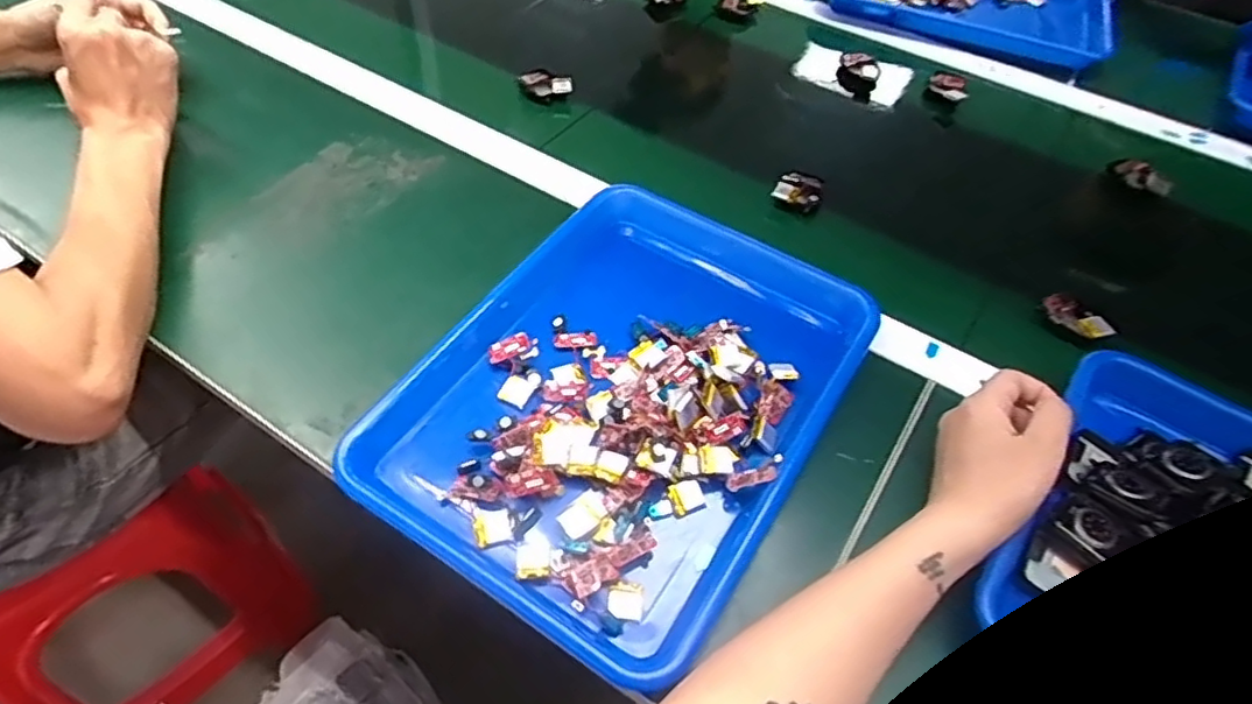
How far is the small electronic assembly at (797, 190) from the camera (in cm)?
61.9
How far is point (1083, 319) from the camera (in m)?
0.531
